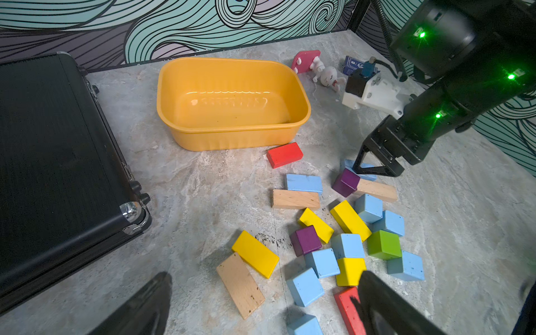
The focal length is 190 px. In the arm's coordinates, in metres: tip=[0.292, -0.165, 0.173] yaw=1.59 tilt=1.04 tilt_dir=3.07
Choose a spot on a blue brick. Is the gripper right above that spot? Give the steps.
Blue brick: at (306, 289)
Going straight down, the gripper lands at: (246, 288)
Offset right in the picture ≈ 0.070 m
Offset up in the picture ≈ 0.000 m
Picture right, in the arm's axes = (cos(yaw), sin(yaw)) = (cos(1.59), sin(1.59)) = (-0.019, 1.000)
Picture up, in the arm's axes = (-sin(yaw), cos(yaw)) = (-1.000, -0.019)
Move = offset right × picture right + offset up × picture up = 0.070 × (-0.019, 1.000) + 0.000 × (-1.000, -0.019) = (-0.001, 0.070) m
Target = tip + move = (0.292, -0.165) + (-0.001, 0.070) = (0.291, -0.095) m
Length of the move = √((-0.001)² + 0.070²) = 0.070 m
Lined up (within 0.02 m)? 0.070 ≥ 0.02, so no
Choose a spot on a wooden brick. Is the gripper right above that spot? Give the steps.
Wooden brick: at (239, 282)
Going straight down, the gripper lands at: (246, 288)
Offset right in the picture ≈ -0.009 m
Offset up in the picture ≈ 0.005 m
Picture right, in the arm's axes = (cos(yaw), sin(yaw)) = (cos(1.59), sin(1.59)) = (-0.019, 1.000)
Picture up, in the arm's axes = (-sin(yaw), cos(yaw)) = (-1.000, -0.019)
Move = offset right × picture right + offset up × picture up = -0.009 × (-0.019, 1.000) + 0.005 × (-1.000, -0.019) = (-0.005, -0.009) m
Target = tip + move = (0.292, -0.165) + (-0.005, -0.009) = (0.287, -0.174) m
Length of the move = √((-0.005)² + (-0.009)²) = 0.010 m
Lined up (within 0.02 m)? 0.010 < 0.02, so yes
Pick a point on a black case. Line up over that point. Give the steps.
Black case: at (67, 183)
Going straight down, the gripper lands at: (246, 288)
Offset right in the picture ≈ -0.198 m
Offset up in the picture ≈ 0.089 m
Picture right, in the arm's axes = (cos(yaw), sin(yaw)) = (cos(1.59), sin(1.59)) = (-0.019, 1.000)
Picture up, in the arm's axes = (-sin(yaw), cos(yaw)) = (-1.000, -0.019)
Move = offset right × picture right + offset up × picture up = -0.198 × (-0.019, 1.000) + 0.089 × (-1.000, -0.019) = (-0.085, -0.200) m
Target = tip + move = (0.292, -0.165) + (-0.085, -0.200) = (0.207, -0.365) m
Length of the move = √((-0.085)² + (-0.200)²) = 0.217 m
Already lined up (within 0.02 m)? 0.217 ≥ 0.02, so no
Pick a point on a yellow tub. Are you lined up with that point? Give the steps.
Yellow tub: at (229, 103)
Going straight down, the gripper lands at: (246, 288)
Offset right in the picture ≈ -0.048 m
Offset up in the picture ≈ 0.305 m
Picture right, in the arm's axes = (cos(yaw), sin(yaw)) = (cos(1.59), sin(1.59)) = (-0.019, 1.000)
Picture up, in the arm's axes = (-sin(yaw), cos(yaw)) = (-1.000, -0.019)
Move = offset right × picture right + offset up × picture up = -0.048 × (-0.019, 1.000) + 0.305 × (-1.000, -0.019) = (-0.304, -0.054) m
Target = tip + move = (0.292, -0.165) + (-0.304, -0.054) = (-0.012, -0.219) m
Length of the move = √((-0.304)² + (-0.054)²) = 0.309 m
Lined up (within 0.02 m)? 0.309 ≥ 0.02, so no
